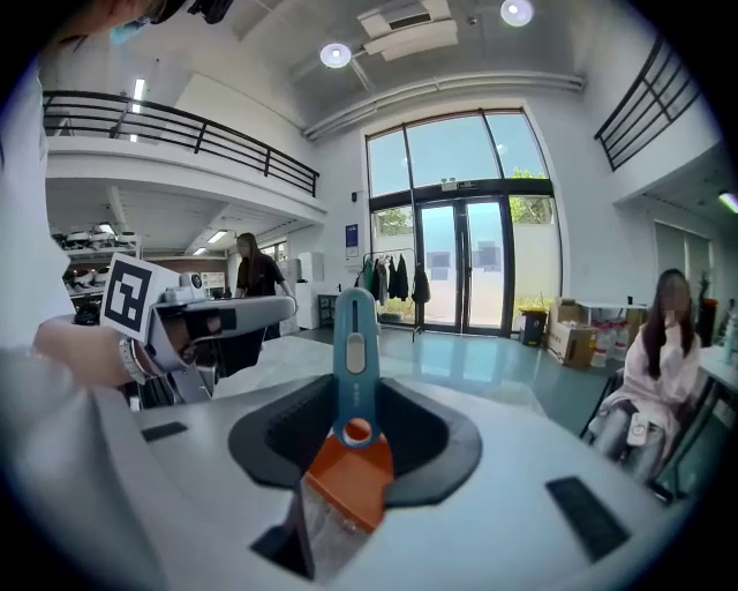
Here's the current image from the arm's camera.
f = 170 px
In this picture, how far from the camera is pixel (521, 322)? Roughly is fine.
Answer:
88 inches
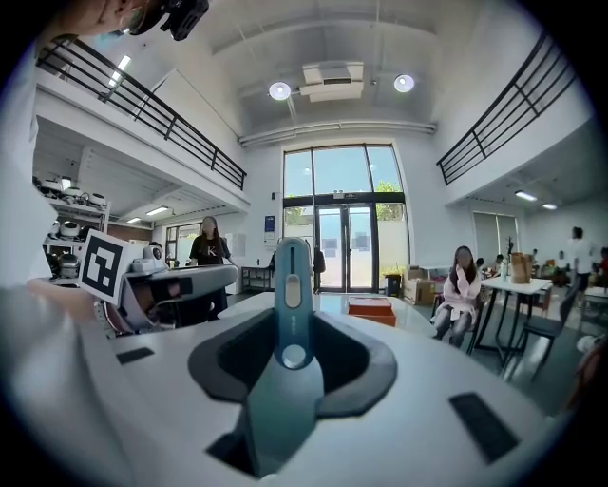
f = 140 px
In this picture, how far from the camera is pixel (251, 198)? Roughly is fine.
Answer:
159 inches
